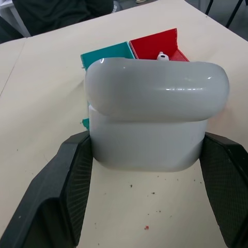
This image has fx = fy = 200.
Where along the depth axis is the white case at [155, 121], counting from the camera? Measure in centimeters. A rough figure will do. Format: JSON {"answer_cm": 8}
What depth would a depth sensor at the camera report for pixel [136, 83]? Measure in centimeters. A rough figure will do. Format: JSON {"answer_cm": 7}
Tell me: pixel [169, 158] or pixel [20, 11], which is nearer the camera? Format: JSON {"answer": "pixel [169, 158]"}
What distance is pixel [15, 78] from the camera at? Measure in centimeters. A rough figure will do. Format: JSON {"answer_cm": 47}
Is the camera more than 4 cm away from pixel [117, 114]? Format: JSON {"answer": true}
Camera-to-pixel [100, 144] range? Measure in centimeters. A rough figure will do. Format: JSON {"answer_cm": 9}
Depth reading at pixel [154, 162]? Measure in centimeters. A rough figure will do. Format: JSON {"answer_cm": 9}
